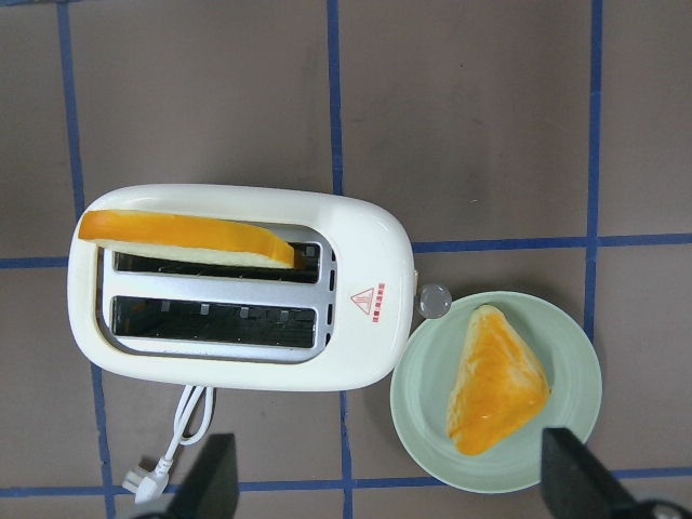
The range from the camera to the toaster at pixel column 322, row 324 is 322mm.
In the photo, the toaster is found to the left of the gripper.
